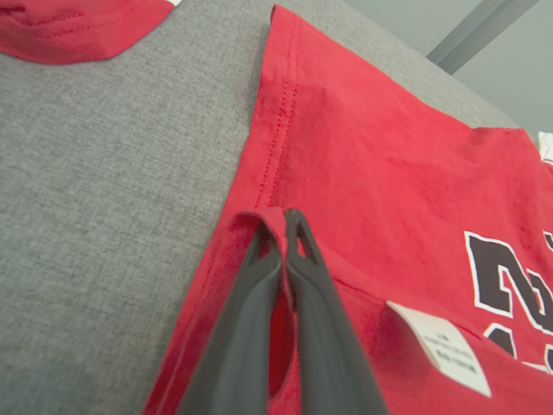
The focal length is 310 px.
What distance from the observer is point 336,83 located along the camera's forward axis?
0.542ft

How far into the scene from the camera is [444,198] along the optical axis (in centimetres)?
18.0

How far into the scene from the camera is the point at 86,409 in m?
0.08

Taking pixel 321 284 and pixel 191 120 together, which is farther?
pixel 191 120

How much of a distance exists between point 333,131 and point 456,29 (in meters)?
0.57

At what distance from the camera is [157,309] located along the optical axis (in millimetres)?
96

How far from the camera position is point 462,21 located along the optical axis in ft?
1.73

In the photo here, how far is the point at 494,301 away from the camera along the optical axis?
0.534 feet

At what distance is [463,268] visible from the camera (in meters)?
0.16

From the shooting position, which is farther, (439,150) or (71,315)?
(439,150)

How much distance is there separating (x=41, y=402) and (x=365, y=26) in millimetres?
310

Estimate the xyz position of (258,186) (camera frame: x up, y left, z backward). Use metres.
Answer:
(0.009, 0.007, -0.127)

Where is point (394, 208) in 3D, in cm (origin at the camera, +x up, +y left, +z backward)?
(0.0, -6.0, -15.7)

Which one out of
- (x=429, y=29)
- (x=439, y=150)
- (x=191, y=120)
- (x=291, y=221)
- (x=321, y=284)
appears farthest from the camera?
(x=429, y=29)

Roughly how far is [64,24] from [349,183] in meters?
0.13

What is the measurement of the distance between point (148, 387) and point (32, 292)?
0.04 meters

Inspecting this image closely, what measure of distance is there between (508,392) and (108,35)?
226 mm

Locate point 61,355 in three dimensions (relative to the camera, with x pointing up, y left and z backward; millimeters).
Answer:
(-41, 59, -82)

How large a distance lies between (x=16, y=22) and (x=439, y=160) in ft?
0.70

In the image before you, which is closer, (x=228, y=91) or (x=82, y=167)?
(x=82, y=167)

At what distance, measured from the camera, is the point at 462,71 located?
1.970 feet

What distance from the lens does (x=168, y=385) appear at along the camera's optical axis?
8.8 centimetres

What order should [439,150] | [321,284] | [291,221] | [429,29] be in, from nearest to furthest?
[321,284], [291,221], [439,150], [429,29]
